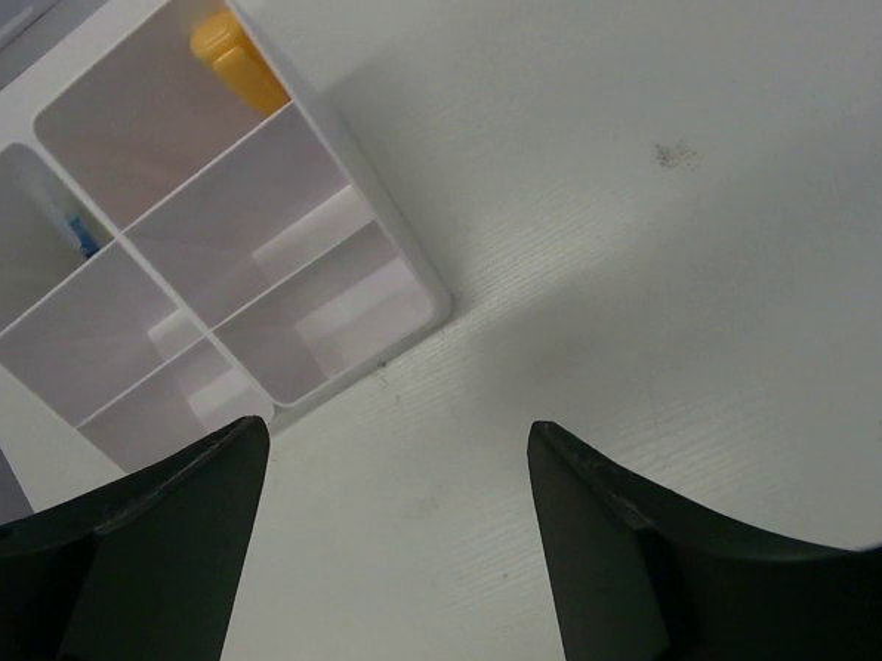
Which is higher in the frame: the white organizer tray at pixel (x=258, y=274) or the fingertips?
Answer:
the white organizer tray at pixel (x=258, y=274)
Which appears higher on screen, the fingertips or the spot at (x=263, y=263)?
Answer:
the spot at (x=263, y=263)
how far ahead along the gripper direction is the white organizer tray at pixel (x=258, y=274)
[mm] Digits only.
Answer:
175
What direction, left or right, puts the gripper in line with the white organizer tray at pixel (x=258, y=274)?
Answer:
left
